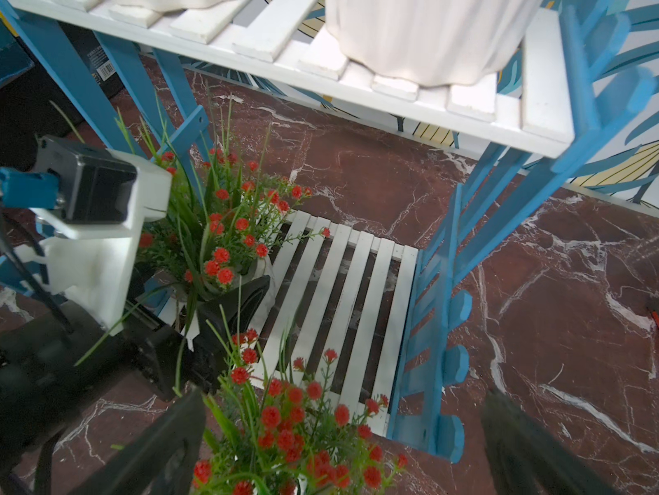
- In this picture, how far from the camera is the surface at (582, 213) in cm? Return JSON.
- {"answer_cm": 43.8}
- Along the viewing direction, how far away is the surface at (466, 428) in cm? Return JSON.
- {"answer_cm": 29.7}
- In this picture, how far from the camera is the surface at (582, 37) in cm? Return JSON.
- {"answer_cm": 12.9}
